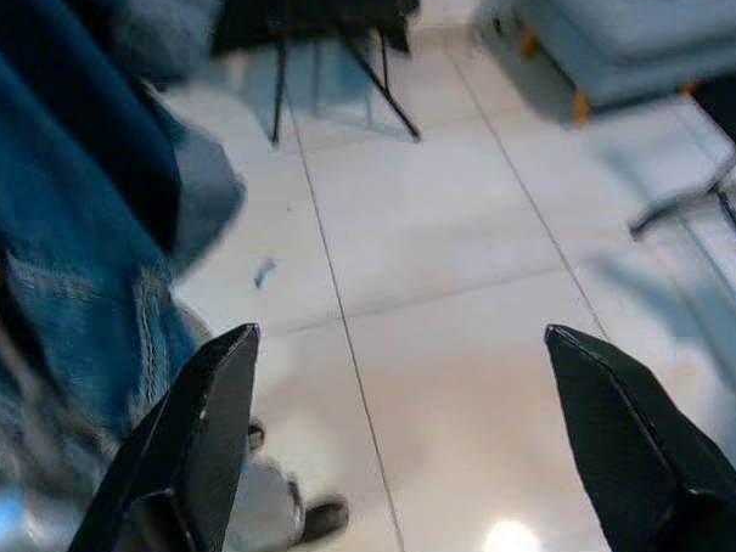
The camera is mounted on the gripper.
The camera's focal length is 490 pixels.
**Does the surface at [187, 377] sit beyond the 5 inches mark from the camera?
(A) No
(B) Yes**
A

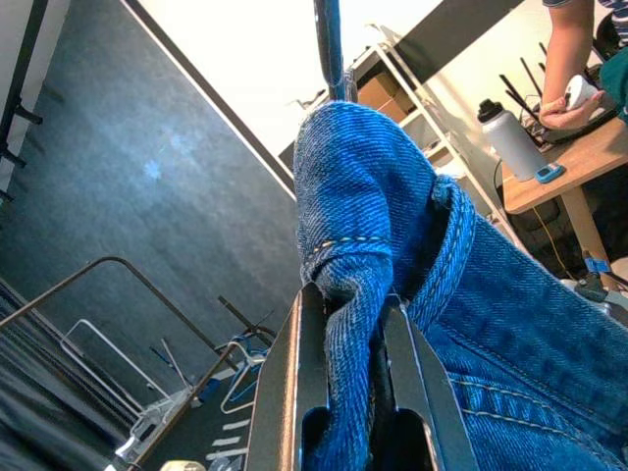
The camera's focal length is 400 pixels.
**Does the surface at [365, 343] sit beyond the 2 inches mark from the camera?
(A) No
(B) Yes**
B

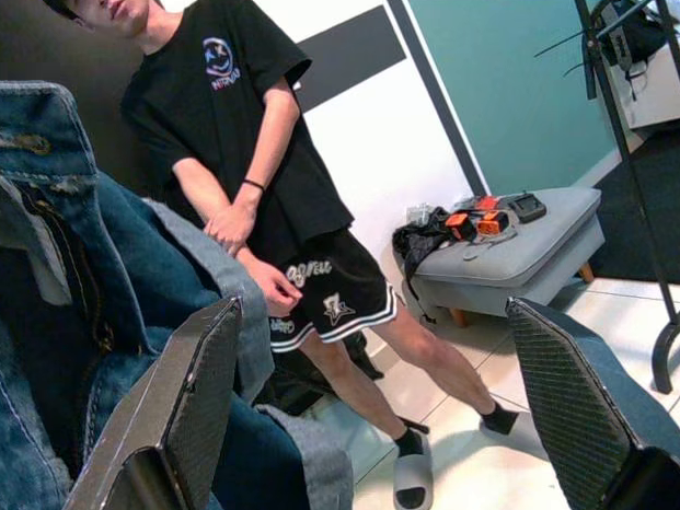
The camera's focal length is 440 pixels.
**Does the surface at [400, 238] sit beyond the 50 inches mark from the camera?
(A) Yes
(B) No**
A

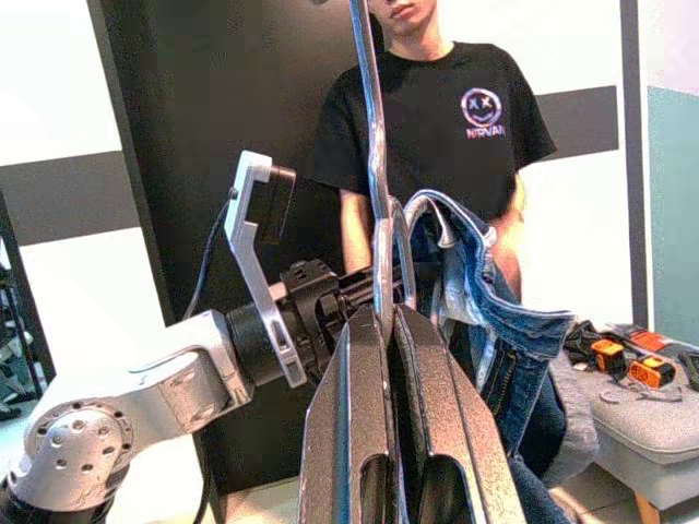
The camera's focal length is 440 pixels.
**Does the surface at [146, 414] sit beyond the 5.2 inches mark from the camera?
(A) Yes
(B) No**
A

